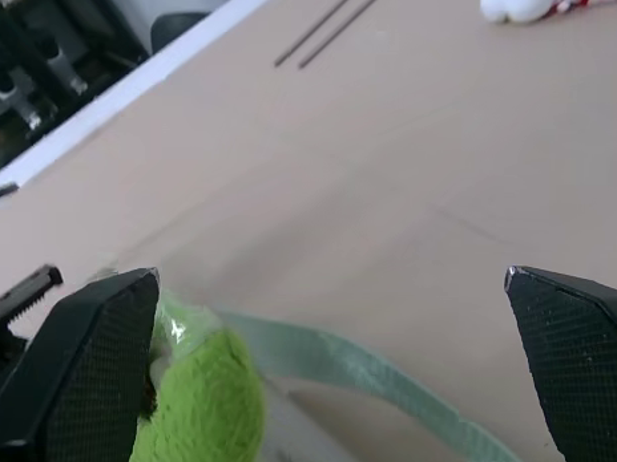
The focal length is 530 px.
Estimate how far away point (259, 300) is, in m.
0.369
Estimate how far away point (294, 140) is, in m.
0.484
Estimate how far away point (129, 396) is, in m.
0.082
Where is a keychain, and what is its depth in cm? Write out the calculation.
Location: (190, 424)
Endpoints: (149, 404), (264, 427)
Apparent size = √((264 - 149)² + (427 - 404)²) = 117 px
True size ≈ 2.4 cm
Depth = focal length · true size / apparent size = 530 · 2.4 / 117 = 10.9 cm
